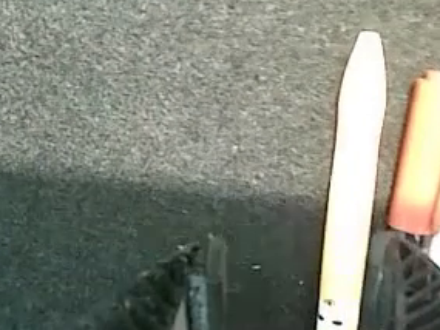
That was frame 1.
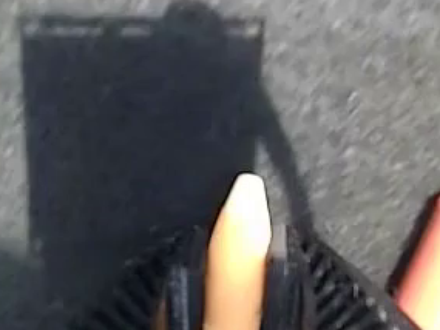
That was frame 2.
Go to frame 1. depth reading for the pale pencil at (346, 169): 18 cm
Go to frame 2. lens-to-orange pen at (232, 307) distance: 12 cm
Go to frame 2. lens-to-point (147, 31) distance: 12 cm
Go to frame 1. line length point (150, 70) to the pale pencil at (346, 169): 6 cm
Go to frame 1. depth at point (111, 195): 19 cm
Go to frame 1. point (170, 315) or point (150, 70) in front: Point (170, 315)
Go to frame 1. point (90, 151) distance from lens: 19 cm
